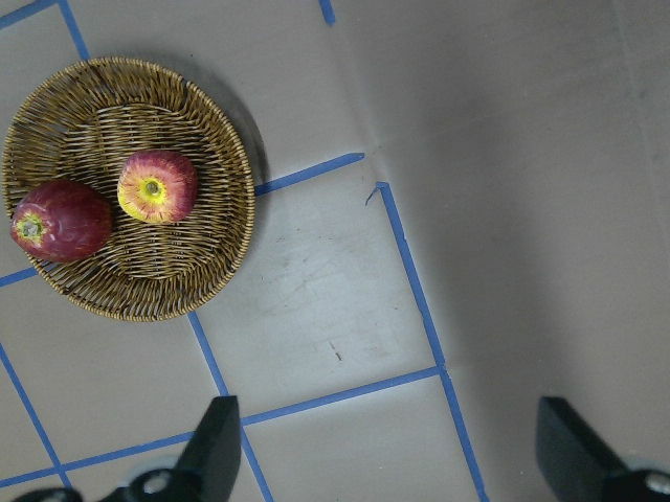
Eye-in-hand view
the spot at (627, 268) to the spot at (631, 482) dist (inches):
17.3
closer: the spot at (631, 482) or the spot at (473, 243):
spot at (631, 482)
depth at the spot at (428, 268) (inches):
19.5
distance from camera to the spot at (125, 124) (inches):
19.0
depth margin the spot at (296, 396) over the spot at (440, 35) (inches):
4.1
